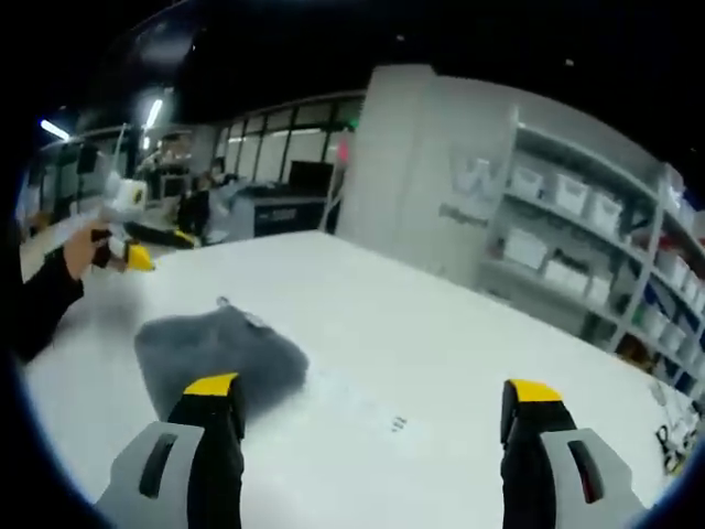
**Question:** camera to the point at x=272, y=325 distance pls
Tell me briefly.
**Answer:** Estimated at 368 mm.

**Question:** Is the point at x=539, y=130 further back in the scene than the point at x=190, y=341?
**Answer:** Yes

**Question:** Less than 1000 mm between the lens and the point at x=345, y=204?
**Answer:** No

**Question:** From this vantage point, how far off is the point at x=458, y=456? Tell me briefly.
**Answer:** Somewhere near 201 mm.

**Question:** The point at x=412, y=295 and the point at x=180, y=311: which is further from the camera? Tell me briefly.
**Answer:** The point at x=412, y=295 lies farther out.

